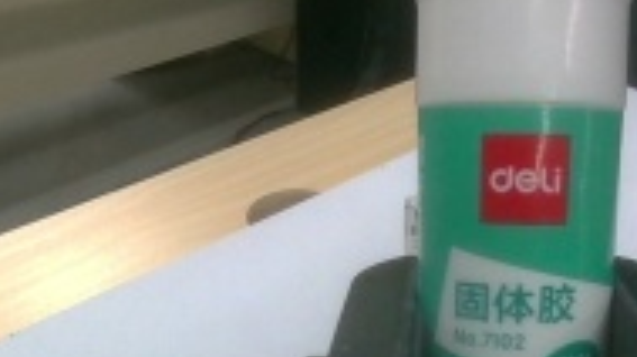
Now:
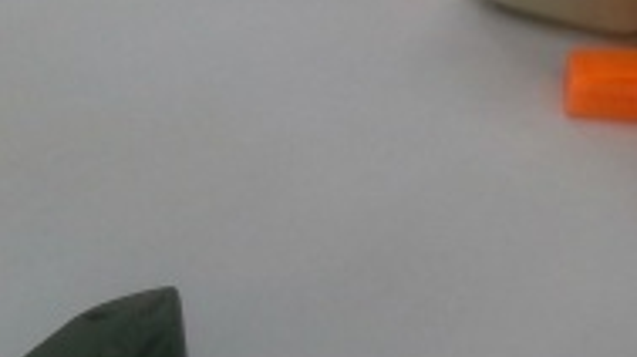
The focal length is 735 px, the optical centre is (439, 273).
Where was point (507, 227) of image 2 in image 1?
out of view
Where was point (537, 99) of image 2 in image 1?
out of view
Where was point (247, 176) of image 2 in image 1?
out of view
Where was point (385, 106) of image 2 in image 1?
out of view
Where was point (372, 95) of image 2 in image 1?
out of view
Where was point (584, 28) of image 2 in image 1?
out of view
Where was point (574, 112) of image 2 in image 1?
out of view
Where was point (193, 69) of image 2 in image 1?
out of view
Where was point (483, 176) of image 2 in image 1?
out of view
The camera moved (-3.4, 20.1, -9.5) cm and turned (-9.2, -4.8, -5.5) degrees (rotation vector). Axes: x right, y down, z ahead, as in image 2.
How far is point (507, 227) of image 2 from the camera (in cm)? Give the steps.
In image 1: out of view, so can't triangulate
Depth by eye ≈ 20.1 cm
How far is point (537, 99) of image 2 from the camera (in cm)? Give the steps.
In image 1: out of view, so can't triangulate
Depth by eye ≈ 24.3 cm
